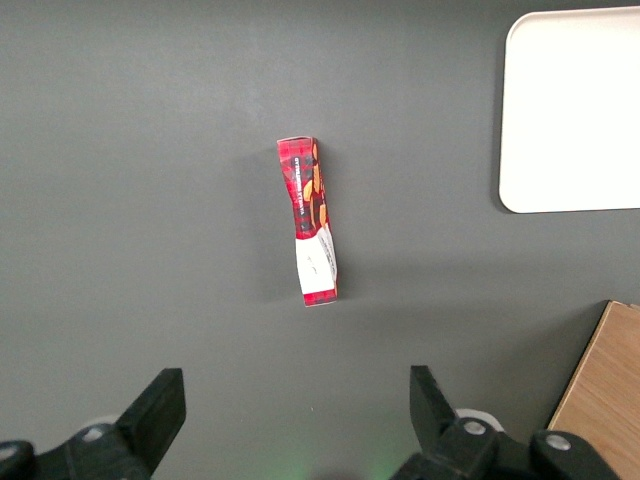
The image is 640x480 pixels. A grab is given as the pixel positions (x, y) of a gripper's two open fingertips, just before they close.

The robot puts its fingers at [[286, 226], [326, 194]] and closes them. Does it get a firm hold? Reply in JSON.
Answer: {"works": true}

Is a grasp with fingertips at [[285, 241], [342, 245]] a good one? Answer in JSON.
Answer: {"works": true}

